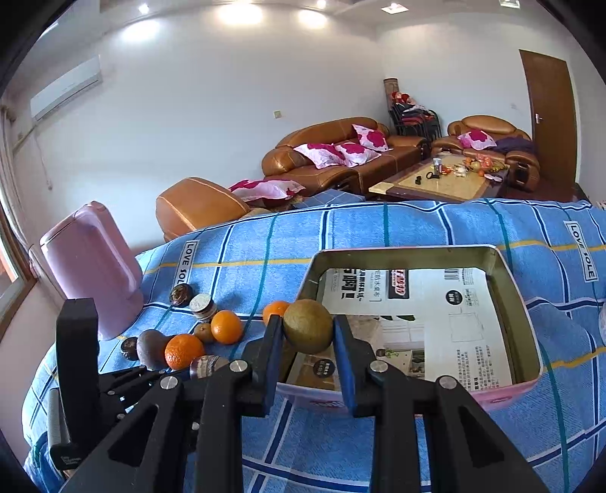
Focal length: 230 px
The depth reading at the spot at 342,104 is 273 centimetres.
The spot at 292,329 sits 11 centimetres from the camera.
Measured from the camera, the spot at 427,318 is 20 centimetres away.
